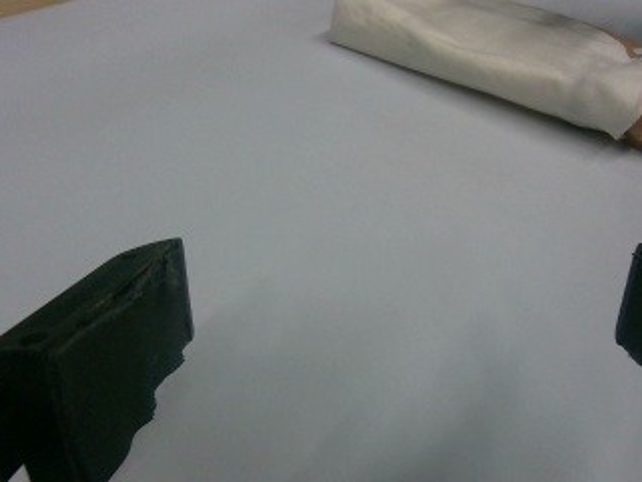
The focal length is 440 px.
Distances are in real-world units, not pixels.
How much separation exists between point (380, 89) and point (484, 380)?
194 millimetres

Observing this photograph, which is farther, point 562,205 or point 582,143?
point 582,143

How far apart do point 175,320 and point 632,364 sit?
0.161m

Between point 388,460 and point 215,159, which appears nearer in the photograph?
point 388,460

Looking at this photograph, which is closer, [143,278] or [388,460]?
[143,278]

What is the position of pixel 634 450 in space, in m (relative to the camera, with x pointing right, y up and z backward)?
(0.102, -0.069, -0.132)

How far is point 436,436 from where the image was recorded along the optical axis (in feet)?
0.446

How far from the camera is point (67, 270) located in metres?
0.181

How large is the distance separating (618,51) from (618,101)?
0.048 metres

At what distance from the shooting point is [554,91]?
9.48 inches

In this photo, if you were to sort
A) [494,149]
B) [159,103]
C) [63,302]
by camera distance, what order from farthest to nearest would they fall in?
[159,103]
[494,149]
[63,302]

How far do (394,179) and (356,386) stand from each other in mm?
108

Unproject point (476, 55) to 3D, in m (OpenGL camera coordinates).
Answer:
(0.096, 0.115, -0.261)

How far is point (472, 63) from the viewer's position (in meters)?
0.263

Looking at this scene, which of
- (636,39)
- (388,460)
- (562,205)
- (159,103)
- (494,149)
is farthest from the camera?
(636,39)

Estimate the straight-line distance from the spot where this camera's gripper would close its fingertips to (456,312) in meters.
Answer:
0.069

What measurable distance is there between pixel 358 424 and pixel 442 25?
0.256 m

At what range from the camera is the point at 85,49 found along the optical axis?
0.303m

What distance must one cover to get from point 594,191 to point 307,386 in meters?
0.175

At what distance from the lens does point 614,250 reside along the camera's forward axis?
0.185 meters

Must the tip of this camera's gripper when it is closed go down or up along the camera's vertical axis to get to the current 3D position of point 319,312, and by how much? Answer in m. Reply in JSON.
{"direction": "down", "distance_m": 0.025}

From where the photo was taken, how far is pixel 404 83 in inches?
11.02

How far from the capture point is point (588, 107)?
231 millimetres

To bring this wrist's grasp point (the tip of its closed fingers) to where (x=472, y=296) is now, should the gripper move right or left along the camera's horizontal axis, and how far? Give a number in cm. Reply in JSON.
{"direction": "right", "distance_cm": 4.0}

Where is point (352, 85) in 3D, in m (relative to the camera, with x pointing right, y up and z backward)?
(0.020, 0.099, -0.277)

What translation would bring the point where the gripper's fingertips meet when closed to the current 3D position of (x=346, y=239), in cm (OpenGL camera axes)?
(-0.9, 0.3, -8.0)

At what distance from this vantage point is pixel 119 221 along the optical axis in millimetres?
198
